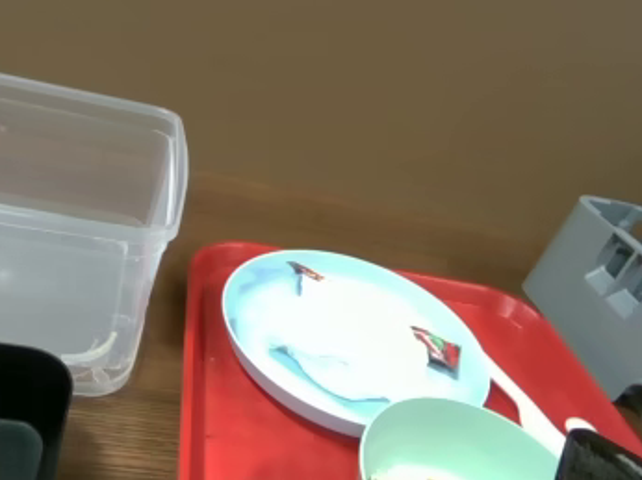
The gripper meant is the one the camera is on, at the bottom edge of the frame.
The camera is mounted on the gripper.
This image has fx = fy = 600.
Going 7 centimeters along the direction the fingers point: short of the green bowl @ 418,453 still?
(A) No
(B) Yes
Answer:
(B) Yes
lateral delta fingertips to the green bowl @ 418,453
(A) right by 8 centimeters
(B) left by 8 centimeters
Answer:
(A) right by 8 centimeters
Determine the axial distance between the fingertips and the plate @ 325,349.
(A) 26 centimeters
(B) 18 centimeters
Answer:
(A) 26 centimeters
In which direction and by how much should the end effector translate sideways to align with the plate @ 325,349?
(A) right by 4 centimeters
(B) left by 4 centimeters
Answer:
(A) right by 4 centimeters
